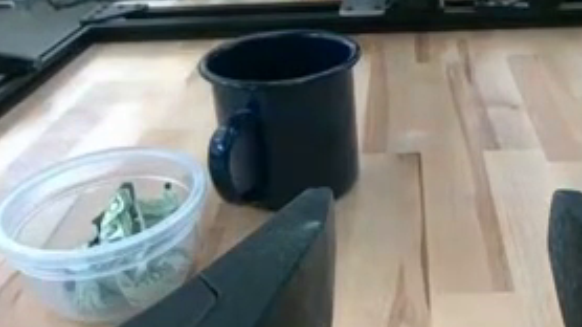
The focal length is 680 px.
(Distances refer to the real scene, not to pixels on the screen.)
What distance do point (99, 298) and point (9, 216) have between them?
81 mm

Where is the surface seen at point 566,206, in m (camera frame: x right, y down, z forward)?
(0.041, 0.006, 0.097)

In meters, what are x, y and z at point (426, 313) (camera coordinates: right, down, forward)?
(0.071, 0.077, 0.355)

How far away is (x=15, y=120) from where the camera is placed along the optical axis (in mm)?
603

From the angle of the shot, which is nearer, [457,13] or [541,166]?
[541,166]

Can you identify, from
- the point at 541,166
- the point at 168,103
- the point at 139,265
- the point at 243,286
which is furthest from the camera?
the point at 168,103

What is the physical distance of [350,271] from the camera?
38.2 cm

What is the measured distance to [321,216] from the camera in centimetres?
9.6

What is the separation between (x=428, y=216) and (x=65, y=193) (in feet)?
0.76

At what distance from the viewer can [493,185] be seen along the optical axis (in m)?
0.45

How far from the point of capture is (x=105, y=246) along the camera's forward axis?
1.160 feet

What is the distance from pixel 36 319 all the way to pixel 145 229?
81 millimetres

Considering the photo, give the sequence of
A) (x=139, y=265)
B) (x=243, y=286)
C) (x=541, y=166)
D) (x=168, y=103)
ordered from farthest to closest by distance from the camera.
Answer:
1. (x=168, y=103)
2. (x=541, y=166)
3. (x=139, y=265)
4. (x=243, y=286)

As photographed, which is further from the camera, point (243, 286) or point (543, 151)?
point (543, 151)

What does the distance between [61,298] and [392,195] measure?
0.20 metres

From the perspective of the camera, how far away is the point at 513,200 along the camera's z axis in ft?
1.42

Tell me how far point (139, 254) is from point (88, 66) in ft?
1.26

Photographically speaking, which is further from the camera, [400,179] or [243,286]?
[400,179]

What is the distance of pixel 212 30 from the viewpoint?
0.74 metres

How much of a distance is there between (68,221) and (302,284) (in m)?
0.39

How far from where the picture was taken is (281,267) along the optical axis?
0.08 m

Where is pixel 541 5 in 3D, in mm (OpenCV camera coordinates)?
(271, -171, 696)

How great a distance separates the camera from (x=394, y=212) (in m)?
0.43
